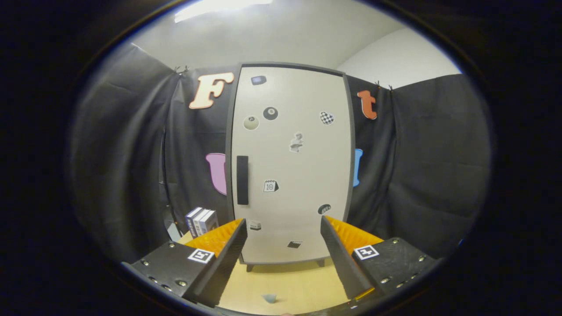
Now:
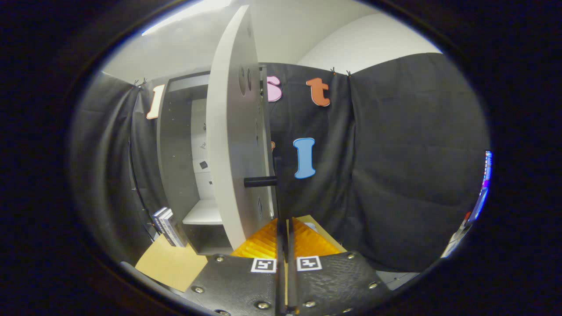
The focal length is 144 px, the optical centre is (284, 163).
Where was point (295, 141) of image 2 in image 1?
hidden
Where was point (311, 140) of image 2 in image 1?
[360, 151]
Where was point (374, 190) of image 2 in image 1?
[407, 203]
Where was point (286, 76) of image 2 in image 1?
hidden
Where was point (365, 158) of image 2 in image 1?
[402, 172]
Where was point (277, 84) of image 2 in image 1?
hidden
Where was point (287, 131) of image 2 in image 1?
hidden
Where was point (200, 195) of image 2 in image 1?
[250, 195]
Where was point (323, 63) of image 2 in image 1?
[365, 77]
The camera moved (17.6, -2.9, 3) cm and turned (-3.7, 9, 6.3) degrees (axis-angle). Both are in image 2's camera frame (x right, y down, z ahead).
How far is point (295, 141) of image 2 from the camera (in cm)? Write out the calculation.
Same point in image 1: hidden, so can't triangulate
Depth by eye ~ 87.7 cm
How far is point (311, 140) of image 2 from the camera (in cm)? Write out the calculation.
Same point in image 1: (360, 151)
Lens distortion: too large to triangulate
Depth by eye ~ 90.2 cm
